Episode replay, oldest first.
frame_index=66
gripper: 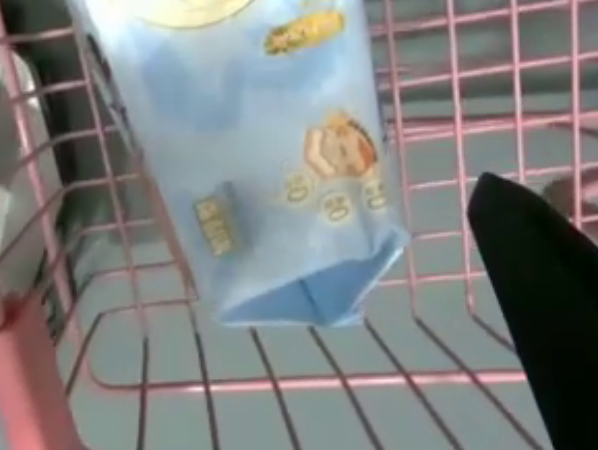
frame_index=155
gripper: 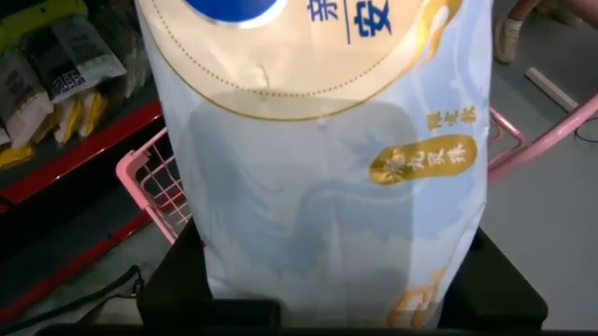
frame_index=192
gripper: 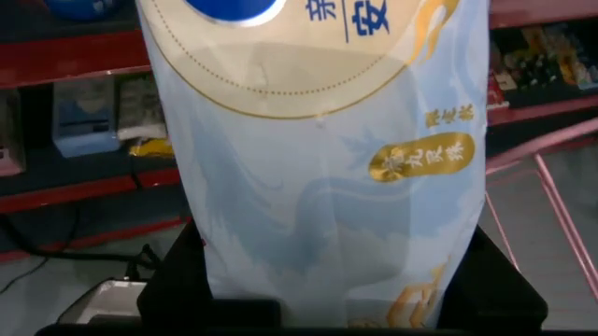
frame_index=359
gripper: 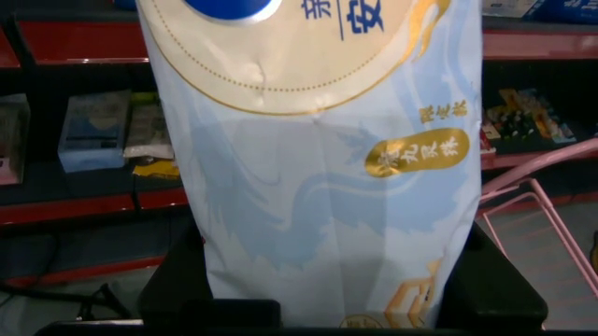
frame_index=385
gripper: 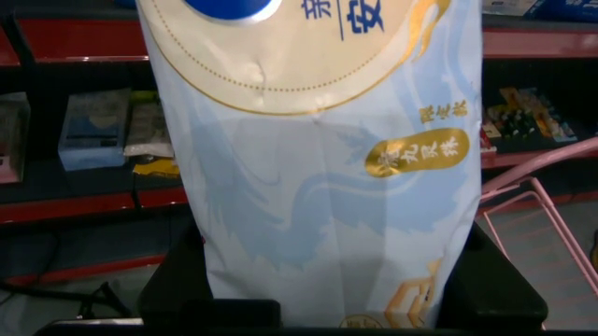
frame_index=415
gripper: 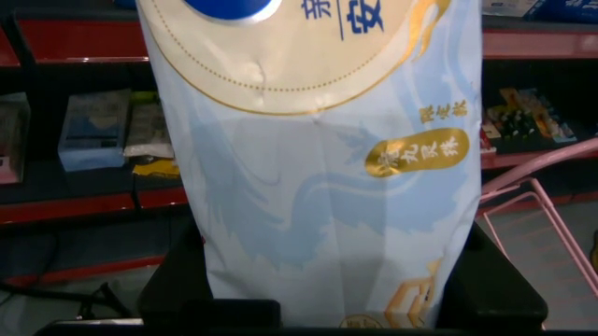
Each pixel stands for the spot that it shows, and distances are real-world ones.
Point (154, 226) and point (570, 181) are 66.1 inches apart.
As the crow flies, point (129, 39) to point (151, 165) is 16.6 inches.
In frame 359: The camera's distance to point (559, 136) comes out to 36.3 inches.
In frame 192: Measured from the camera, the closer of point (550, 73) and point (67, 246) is point (550, 73).
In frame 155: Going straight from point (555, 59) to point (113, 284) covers 84.2 inches.
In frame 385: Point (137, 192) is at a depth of 26.5 inches.
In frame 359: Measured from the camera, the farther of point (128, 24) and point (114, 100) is point (114, 100).
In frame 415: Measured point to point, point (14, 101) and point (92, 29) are 21.8 inches apart.
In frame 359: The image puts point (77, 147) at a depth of 25.3 inches.
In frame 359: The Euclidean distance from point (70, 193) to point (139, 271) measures 19.1 inches.
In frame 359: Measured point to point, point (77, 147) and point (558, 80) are 55.9 inches apart.
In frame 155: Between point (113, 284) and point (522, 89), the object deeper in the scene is point (522, 89).
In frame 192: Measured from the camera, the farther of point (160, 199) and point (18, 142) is point (160, 199).
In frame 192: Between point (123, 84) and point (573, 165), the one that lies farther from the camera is point (573, 165).
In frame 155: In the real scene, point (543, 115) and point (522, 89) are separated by 5.9 inches, point to point.
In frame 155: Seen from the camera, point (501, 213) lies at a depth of 47.5 inches.
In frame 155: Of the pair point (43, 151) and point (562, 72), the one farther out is point (562, 72).
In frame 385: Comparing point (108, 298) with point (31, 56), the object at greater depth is point (108, 298).
